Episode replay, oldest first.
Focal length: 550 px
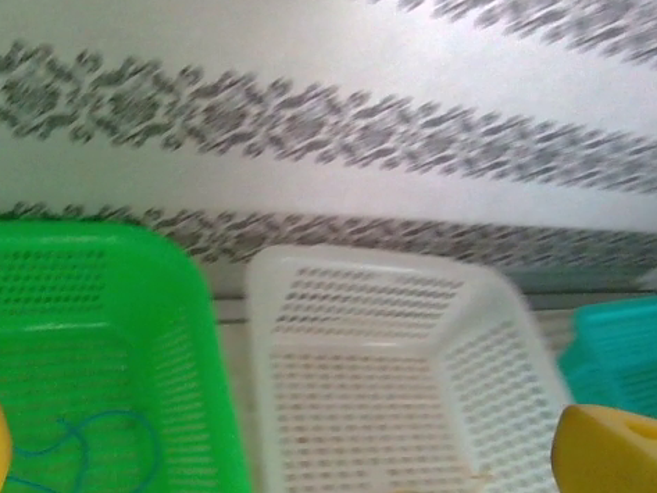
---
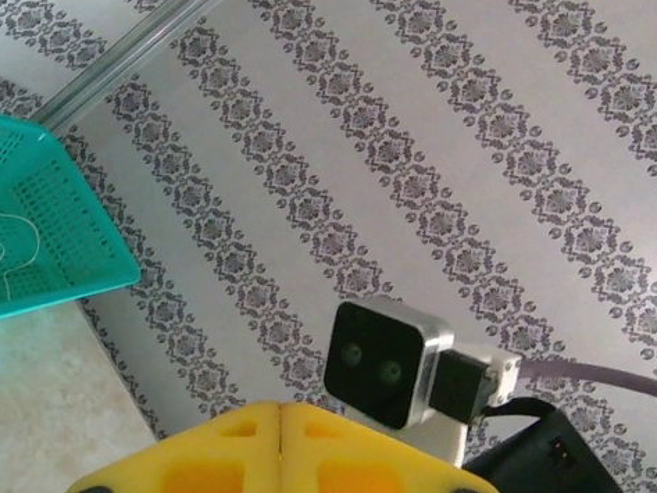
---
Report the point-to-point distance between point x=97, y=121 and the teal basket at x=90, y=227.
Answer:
~20.0 cm
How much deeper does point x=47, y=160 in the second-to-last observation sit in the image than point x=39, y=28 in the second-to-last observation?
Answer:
7.2 cm, approximately.
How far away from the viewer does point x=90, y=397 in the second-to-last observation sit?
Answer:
Estimated at 40.4 cm.
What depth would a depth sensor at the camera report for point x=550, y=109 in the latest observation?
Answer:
About 71.2 cm.
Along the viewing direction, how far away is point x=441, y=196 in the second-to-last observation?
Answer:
Around 50.8 cm.
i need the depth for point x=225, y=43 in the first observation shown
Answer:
31.4 cm, roughly.
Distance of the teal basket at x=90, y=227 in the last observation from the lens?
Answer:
The teal basket at x=90, y=227 in the last observation sits about 72.4 cm away.
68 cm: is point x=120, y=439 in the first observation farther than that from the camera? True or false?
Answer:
False
